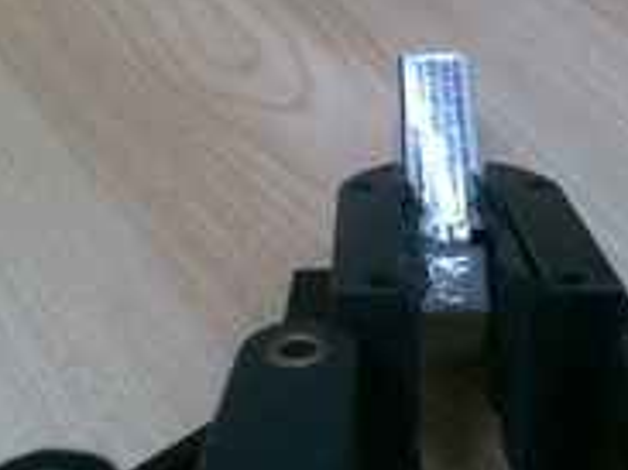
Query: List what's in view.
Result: Black gripper, silvery rectangular object, wood-grain surface
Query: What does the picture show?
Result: It shows a black gripper with a small silvery block between its jaws, above a pale wood-grain surface.
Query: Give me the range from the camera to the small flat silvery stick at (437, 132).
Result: 3.6 in.
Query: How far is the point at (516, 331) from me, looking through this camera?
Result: 2.9 in.
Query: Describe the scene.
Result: A black gripper with two jaws reaches over a light wood-grain surface. Between the jaws is a small, shiny, silvery rectangular object with dark markings on its top. The rest of the surface in view is bare.
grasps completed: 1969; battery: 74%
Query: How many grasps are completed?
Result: 1969 grasps have been completed.
